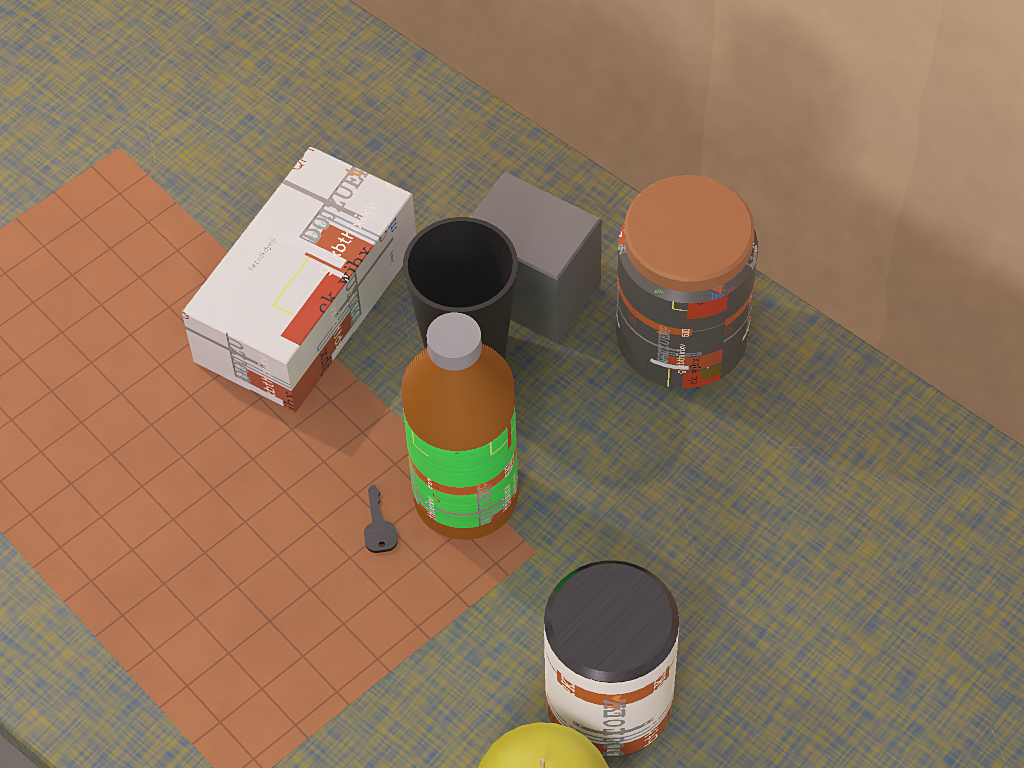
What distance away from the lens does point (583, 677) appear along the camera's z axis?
133.9 centimetres

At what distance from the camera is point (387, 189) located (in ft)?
5.148

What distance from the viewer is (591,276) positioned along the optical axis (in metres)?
1.574

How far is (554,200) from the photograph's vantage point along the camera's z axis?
1545 millimetres

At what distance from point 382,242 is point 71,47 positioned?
30.7 centimetres

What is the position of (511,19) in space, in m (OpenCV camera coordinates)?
(0.000, -0.288, 1.957)

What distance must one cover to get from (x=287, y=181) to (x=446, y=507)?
24.9cm

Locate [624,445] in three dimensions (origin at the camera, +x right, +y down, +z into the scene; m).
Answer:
(0.070, 0.038, 1.535)

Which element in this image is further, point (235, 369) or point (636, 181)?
point (636, 181)

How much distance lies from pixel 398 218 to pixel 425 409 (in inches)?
8.21

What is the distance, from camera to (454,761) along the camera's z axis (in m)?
1.427

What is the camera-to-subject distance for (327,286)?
5.023 ft

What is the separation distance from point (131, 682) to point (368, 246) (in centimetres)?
30.7

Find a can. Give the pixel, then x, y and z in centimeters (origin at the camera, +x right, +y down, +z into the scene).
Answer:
(611, 655), at (5.4, 14.7, 133.9)

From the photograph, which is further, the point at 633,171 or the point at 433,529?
the point at 633,171

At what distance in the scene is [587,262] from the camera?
155.2 centimetres

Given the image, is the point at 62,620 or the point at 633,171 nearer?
the point at 62,620

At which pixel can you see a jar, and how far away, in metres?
(685, 281), 1.454 metres

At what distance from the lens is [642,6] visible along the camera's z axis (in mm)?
1816
